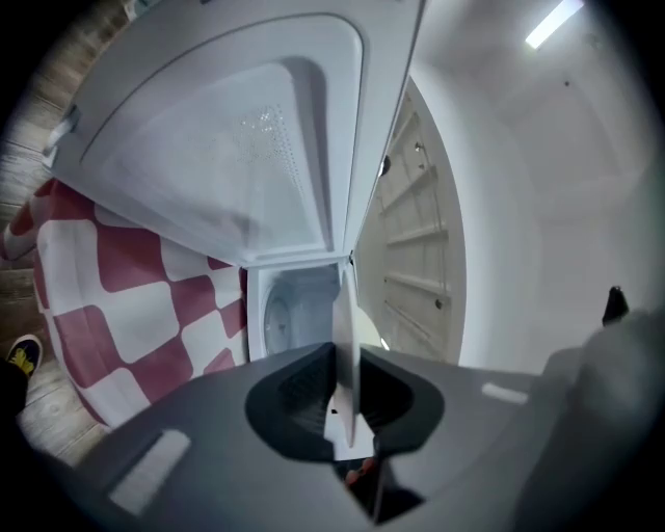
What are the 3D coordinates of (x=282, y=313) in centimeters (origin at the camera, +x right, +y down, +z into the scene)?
(-15.6, 14.2, 44.2)

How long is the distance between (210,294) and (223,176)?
223 millimetres

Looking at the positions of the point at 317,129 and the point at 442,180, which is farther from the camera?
the point at 442,180

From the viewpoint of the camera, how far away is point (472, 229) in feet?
3.906

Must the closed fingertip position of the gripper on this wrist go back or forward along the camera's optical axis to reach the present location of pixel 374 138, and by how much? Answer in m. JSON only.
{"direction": "back", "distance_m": 0.033}

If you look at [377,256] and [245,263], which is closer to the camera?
[245,263]

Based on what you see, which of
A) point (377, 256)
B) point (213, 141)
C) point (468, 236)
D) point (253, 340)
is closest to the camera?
point (213, 141)

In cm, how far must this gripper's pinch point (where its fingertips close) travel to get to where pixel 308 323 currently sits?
48.5

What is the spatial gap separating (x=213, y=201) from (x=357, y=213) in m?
0.143

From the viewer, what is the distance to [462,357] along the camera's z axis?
128.7cm

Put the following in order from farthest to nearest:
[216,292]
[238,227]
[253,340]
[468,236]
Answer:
[468,236], [253,340], [216,292], [238,227]

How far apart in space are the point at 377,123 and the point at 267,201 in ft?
0.356

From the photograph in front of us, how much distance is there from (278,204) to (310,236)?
0.289 ft

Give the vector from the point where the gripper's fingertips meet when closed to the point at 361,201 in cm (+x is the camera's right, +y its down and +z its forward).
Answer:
(1.7, -11.6, 3.4)

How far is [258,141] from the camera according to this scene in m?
0.072

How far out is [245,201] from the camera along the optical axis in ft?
0.408

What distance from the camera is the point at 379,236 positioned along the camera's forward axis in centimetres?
522.1

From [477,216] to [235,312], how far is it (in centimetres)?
192.9

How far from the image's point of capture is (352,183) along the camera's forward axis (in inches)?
4.67

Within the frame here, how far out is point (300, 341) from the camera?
1.750 ft

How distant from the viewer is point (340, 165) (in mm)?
99

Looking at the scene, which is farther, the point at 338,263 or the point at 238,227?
the point at 338,263

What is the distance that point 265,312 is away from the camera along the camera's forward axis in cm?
32.8

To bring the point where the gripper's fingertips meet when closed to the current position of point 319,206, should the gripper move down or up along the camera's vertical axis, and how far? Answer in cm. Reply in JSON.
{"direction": "up", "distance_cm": 11.3}

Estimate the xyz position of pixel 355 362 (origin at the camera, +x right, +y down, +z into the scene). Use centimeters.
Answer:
(1.3, 5.8, 8.5)

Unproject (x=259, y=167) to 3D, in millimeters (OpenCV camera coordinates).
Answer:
(-52, -68, 92)

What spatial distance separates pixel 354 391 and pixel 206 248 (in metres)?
0.254
